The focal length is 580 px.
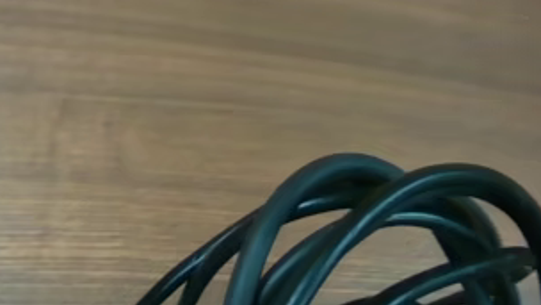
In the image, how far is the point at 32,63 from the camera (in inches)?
12.91

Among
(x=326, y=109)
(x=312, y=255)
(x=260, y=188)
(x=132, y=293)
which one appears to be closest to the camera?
(x=312, y=255)

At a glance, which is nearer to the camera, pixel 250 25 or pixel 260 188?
pixel 260 188

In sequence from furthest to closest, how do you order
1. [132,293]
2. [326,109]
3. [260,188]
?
1. [326,109]
2. [260,188]
3. [132,293]

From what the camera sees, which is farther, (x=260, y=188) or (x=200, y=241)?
(x=260, y=188)

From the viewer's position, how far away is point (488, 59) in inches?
18.09

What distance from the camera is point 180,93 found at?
353mm

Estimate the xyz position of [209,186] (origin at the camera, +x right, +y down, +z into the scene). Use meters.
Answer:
(-0.036, 0.020, 0.334)

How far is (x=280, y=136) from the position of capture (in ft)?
1.20

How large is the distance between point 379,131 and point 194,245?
0.15m

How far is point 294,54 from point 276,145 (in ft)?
0.23

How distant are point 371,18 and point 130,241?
244 mm

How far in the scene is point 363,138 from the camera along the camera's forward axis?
0.39 meters

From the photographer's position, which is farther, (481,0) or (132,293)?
(481,0)

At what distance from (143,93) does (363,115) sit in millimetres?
147

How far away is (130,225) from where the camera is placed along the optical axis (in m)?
0.31

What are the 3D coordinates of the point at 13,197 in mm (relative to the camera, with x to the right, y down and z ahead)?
(-135, 23, 293)

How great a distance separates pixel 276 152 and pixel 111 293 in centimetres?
13.2

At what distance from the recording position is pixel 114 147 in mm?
324

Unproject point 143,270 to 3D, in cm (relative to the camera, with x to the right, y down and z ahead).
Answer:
(-6.8, 6.3, 30.0)

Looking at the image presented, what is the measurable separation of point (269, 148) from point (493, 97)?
7.54 inches

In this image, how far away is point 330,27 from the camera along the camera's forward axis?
1.369ft

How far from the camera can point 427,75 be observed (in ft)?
1.41
